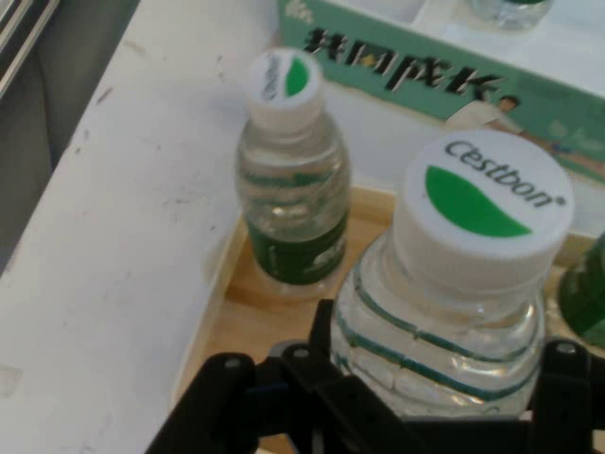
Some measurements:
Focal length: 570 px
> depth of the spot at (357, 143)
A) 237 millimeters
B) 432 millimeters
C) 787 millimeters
B)
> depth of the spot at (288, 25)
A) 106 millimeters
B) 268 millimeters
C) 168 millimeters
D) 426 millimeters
D)
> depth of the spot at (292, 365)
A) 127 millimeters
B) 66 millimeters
A)
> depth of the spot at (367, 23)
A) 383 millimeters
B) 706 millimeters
A)
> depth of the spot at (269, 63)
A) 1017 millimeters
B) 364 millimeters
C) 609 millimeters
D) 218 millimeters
D)
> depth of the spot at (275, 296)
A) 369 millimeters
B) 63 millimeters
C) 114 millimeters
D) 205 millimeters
A)
